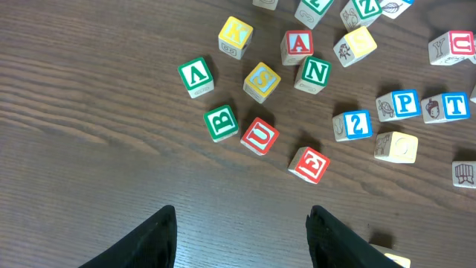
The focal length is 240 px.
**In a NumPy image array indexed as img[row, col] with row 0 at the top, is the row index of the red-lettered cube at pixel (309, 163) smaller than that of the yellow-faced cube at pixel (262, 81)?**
no

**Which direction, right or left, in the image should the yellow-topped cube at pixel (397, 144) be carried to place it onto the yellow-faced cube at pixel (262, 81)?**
left

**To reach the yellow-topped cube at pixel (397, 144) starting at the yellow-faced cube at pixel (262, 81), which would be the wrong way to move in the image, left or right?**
left

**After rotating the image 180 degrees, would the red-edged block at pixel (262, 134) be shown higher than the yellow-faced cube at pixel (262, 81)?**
yes

